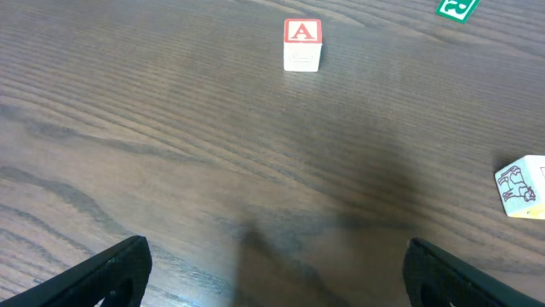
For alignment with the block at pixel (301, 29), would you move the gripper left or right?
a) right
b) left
a)
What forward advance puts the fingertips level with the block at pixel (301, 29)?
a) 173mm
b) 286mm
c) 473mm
a)
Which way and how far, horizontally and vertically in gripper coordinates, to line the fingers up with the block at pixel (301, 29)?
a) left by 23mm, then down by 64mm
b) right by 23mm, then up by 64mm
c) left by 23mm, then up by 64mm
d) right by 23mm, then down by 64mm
b)
